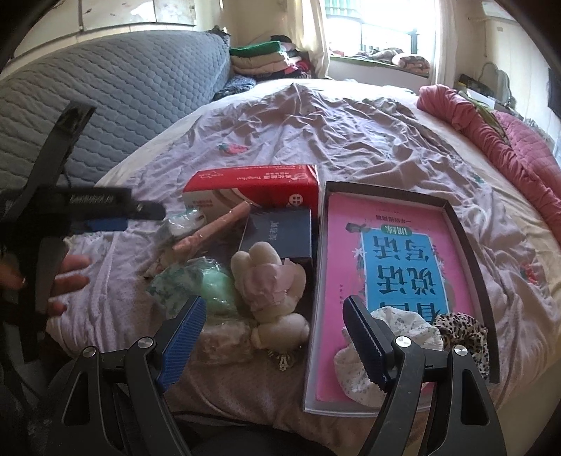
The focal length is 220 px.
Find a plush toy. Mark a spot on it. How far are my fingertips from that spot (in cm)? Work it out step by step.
Where the fingertips would meet: pixel (278, 299), depth ~ 12.9 cm
Plush toy: pixel (271, 285), depth ~ 18.5 cm
Forward = object depth - fingertip depth = 18.5 - 12.9 = 5.6 cm
Right of the fingertips ~ -0.5 cm
Down from the fingertips ~ 0.3 cm
Total distance = sqrt(forward**2 + right**2 + down**2) = sqrt(5.6**2 + (-0.5)**2 + 0.3**2) = 5.6 cm
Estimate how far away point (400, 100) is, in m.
0.917
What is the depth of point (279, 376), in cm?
17.7
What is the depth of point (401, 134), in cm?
50.3
